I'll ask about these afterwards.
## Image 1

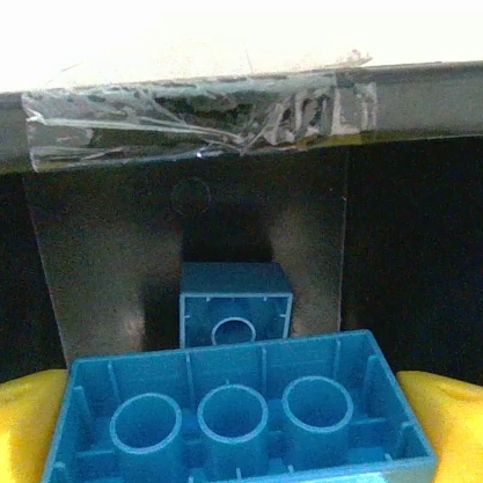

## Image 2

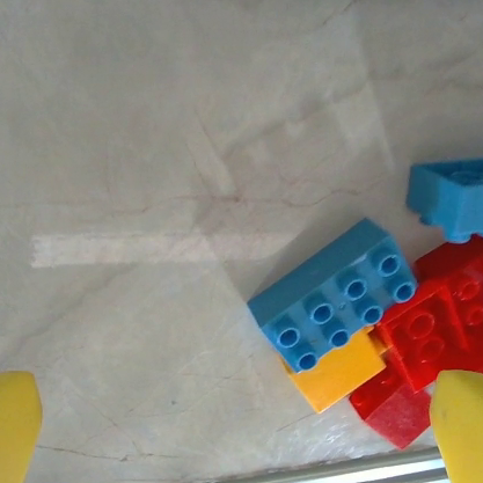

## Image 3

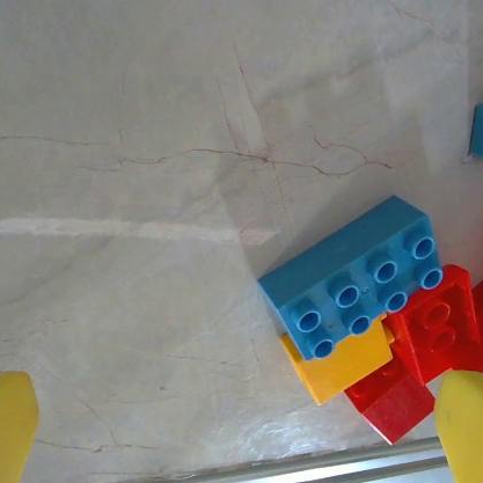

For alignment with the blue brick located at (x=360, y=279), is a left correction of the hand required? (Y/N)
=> N
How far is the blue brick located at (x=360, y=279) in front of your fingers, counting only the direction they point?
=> approximately 7cm
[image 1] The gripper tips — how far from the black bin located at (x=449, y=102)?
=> approximately 7cm
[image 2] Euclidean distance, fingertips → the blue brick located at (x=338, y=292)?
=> approximately 10cm
